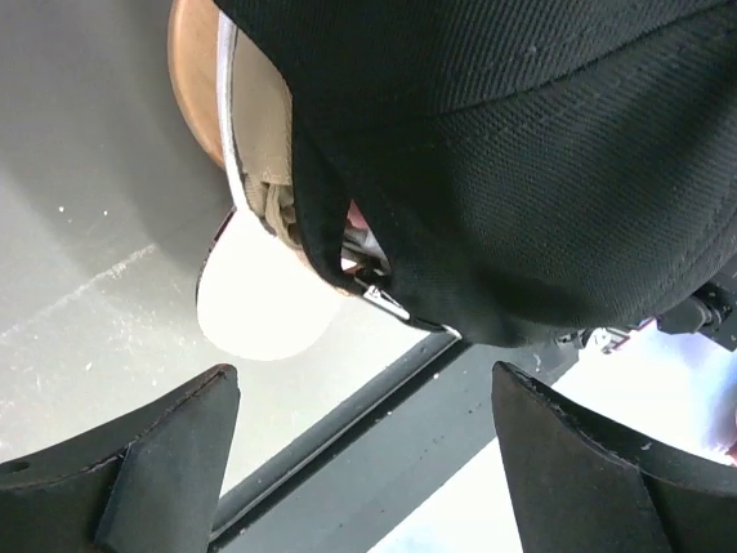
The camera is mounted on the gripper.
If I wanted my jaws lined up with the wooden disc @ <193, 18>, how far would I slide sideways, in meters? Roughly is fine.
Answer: 0.09 meters to the left.
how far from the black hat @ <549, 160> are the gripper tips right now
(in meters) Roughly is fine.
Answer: Approx. 0.08 meters.
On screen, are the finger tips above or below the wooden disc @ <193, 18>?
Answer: Below.
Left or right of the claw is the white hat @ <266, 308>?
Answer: Left.
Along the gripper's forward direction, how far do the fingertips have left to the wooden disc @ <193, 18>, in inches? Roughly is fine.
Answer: Approx. 8 inches.
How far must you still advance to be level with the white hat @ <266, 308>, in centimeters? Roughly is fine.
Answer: Approx. 7 centimeters.
